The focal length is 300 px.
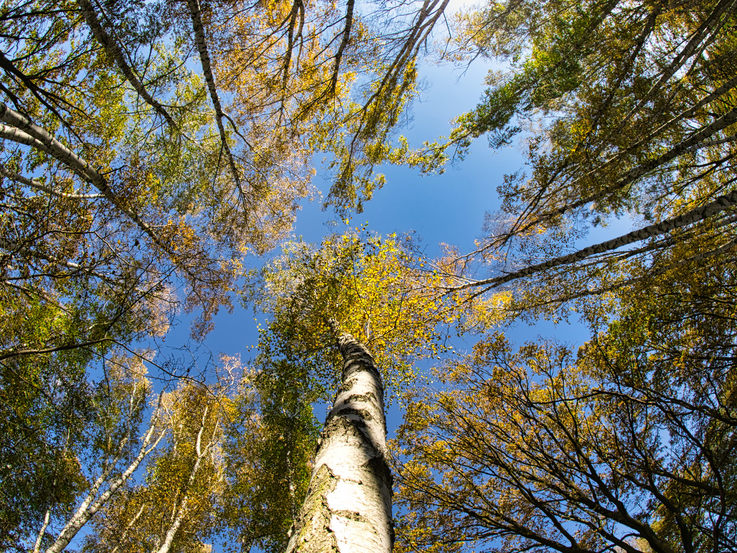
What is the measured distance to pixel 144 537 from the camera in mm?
9453

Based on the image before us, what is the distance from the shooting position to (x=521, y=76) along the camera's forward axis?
7387 mm

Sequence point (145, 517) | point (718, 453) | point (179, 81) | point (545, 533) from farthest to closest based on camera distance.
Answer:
point (145, 517) > point (179, 81) > point (545, 533) > point (718, 453)

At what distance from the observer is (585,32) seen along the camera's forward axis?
17.7 ft

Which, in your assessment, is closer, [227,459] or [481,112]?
[481,112]

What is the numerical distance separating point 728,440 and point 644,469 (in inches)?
66.1

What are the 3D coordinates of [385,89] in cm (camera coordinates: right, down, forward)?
(38, -409, 648)

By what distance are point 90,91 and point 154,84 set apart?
38.6 inches

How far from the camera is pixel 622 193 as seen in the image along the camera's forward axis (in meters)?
5.47

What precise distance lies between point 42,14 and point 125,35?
0.94 meters

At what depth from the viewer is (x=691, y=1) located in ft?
15.1

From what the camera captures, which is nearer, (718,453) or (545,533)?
(718,453)

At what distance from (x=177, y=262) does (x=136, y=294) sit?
106 cm

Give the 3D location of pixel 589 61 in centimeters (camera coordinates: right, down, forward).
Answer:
(462, -451, 620)

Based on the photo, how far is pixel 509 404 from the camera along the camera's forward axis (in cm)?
488

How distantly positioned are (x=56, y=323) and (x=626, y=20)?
1249 cm

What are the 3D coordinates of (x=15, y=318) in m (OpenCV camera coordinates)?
(-5.95, 0.70, 4.98)

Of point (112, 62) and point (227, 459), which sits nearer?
point (112, 62)

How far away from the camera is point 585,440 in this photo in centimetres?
462

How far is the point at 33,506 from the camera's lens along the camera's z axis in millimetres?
5699

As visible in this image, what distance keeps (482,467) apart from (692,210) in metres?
4.86

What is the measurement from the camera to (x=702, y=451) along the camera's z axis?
3543mm

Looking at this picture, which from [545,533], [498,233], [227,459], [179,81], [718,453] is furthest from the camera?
[227,459]
